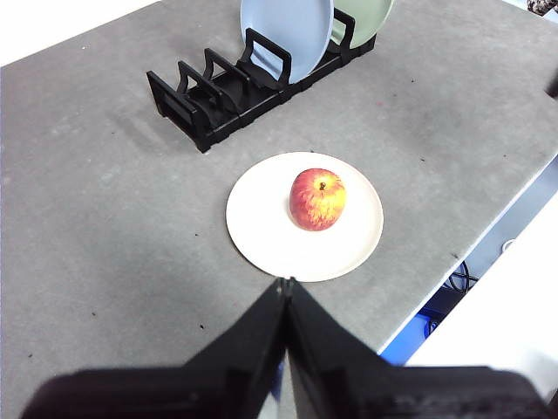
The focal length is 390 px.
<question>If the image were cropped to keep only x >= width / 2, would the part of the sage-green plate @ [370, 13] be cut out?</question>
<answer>no</answer>
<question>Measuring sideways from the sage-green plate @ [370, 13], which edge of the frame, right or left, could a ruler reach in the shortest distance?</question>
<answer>right</answer>
